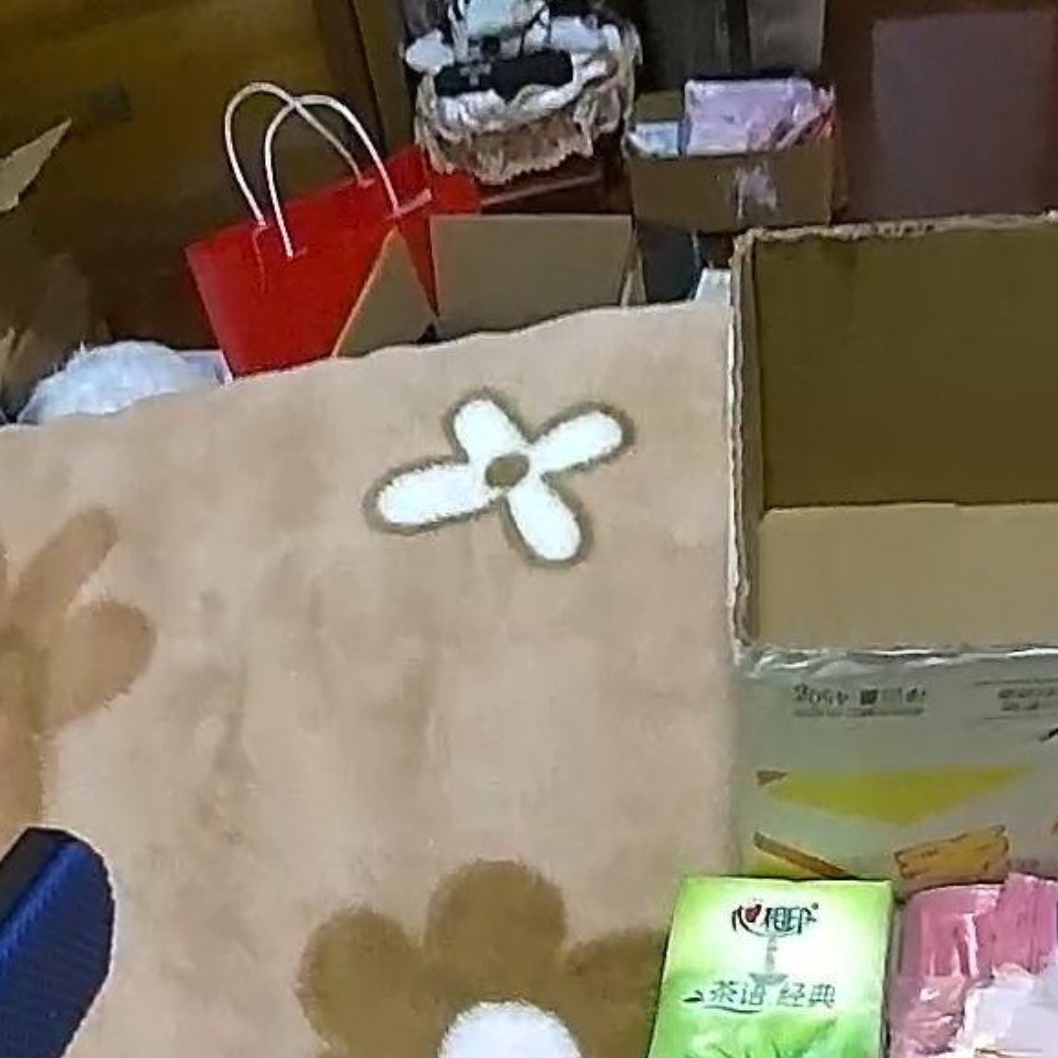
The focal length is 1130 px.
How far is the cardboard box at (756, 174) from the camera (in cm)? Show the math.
Physical span: about 24.3 cm
Endpoints: (624, 150), (837, 190)
Span in pixels = sqrt((837 - 624)^2 + (190 - 150)^2) = 217 px
Depth = focal length * physical span / span in pixels = 1130 * 24.3 / 217 = 126.5 cm
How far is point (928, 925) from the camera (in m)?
0.250
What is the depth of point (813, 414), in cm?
33.4
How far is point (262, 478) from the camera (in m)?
0.417
